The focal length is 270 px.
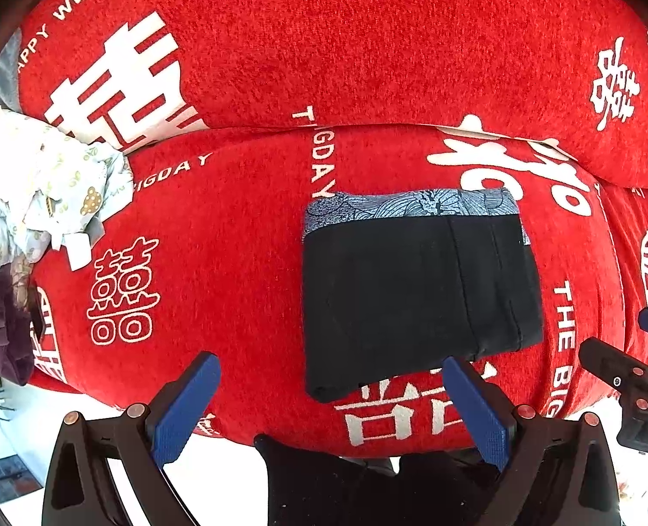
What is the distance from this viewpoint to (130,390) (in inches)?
12.69

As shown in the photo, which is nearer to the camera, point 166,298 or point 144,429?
point 144,429

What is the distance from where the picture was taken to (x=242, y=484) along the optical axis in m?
0.697

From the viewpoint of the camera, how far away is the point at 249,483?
69.6cm

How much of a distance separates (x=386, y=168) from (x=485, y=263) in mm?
196

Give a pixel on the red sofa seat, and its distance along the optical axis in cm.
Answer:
(224, 258), 36.0 cm

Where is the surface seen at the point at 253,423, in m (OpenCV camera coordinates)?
(-0.099, 0.220, 0.313)

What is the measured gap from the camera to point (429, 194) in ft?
0.882

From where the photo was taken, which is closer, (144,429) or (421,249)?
(144,429)

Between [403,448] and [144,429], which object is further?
[403,448]

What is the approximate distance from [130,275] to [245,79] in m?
0.350

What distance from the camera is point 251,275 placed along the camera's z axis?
1.148 ft

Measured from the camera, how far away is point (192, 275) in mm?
357

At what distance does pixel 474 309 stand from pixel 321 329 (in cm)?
15.8

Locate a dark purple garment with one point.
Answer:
(2, 327)

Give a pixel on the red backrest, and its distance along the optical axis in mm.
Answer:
(371, 50), 252 mm

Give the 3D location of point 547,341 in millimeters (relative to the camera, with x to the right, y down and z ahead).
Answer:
(315, 107, 267)

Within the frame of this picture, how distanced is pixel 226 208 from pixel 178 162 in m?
0.158

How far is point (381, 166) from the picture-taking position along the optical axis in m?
0.369

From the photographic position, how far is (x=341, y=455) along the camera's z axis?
29.8 cm
